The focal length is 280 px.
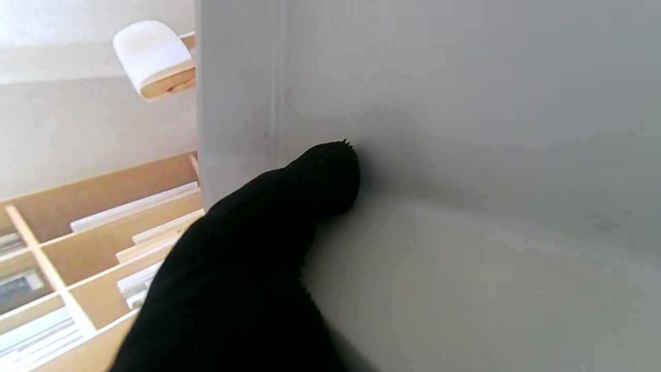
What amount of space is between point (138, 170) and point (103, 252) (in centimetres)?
6.4

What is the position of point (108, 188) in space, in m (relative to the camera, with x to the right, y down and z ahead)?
(-0.153, -0.001, 0.199)

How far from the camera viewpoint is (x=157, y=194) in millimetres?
220

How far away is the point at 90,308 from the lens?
0.659 feet

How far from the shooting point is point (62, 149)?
0.590ft

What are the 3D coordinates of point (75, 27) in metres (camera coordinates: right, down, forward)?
(-0.157, -0.103, 0.176)

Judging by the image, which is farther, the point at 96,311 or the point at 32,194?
the point at 96,311

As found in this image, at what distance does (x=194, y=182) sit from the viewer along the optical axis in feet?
0.782

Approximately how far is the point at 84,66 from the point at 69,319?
17.2cm

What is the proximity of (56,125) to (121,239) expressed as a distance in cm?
8.6

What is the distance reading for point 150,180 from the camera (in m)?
0.216

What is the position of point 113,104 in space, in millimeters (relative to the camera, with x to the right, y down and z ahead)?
(-146, -59, 195)

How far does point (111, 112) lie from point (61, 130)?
31 millimetres

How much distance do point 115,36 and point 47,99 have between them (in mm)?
60

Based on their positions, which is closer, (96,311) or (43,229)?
(43,229)

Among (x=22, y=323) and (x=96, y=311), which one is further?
(x=96, y=311)

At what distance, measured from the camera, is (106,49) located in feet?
0.616

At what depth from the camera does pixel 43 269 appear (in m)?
0.181

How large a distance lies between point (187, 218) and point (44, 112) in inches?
4.50

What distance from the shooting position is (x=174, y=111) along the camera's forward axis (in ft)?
0.725

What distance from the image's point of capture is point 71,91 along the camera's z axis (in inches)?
7.05
